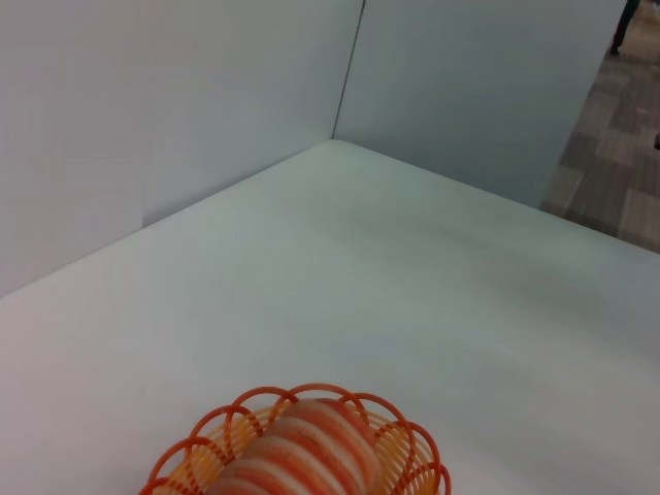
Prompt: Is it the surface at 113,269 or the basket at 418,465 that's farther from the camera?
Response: surface at 113,269

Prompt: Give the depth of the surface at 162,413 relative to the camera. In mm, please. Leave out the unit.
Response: 373

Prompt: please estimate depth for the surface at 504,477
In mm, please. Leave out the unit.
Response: 380

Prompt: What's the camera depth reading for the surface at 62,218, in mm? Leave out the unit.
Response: 459

